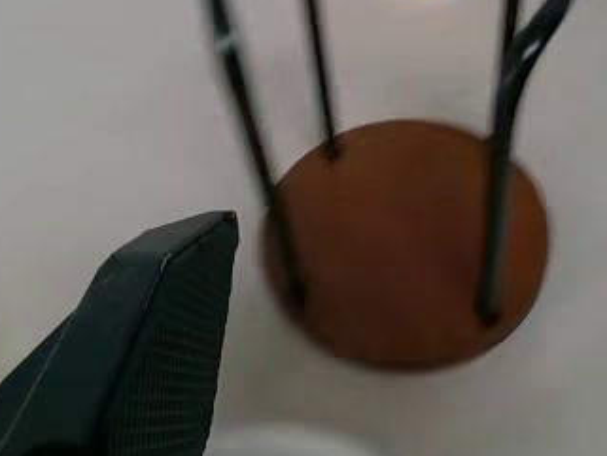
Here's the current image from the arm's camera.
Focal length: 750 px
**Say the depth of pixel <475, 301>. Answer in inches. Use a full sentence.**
The depth of pixel <475, 301> is 9.6 inches.

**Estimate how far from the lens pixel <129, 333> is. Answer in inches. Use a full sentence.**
From where the picture was taken, pixel <129, 333> is about 2.8 inches away.

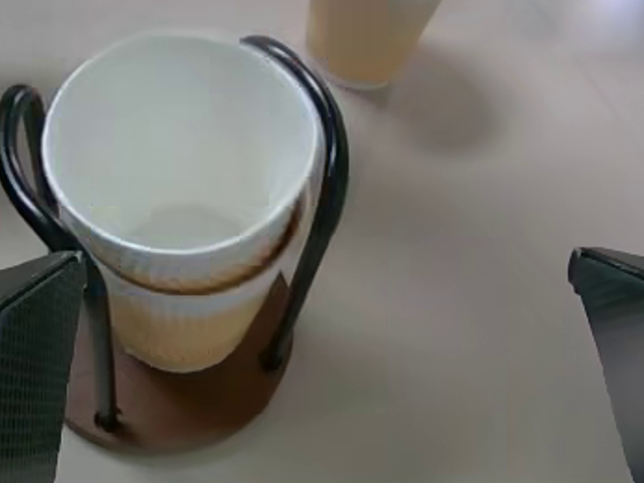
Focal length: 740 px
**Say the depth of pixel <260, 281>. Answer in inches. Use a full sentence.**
The depth of pixel <260, 281> is 8.5 inches.

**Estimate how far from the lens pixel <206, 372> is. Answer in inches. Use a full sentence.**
From where the picture was taken, pixel <206, 372> is about 11.0 inches away.

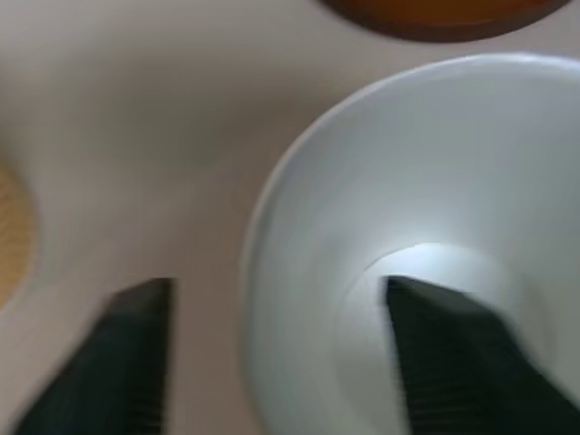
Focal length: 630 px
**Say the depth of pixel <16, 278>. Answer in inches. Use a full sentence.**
The depth of pixel <16, 278> is 7.2 inches.

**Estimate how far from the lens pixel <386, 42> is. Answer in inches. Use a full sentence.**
From where the picture was taken, pixel <386, 42> is about 7.8 inches away.

